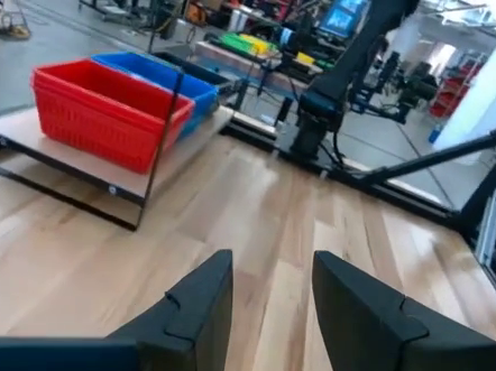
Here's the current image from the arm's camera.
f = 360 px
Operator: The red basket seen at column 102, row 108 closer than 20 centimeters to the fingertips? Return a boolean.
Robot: False
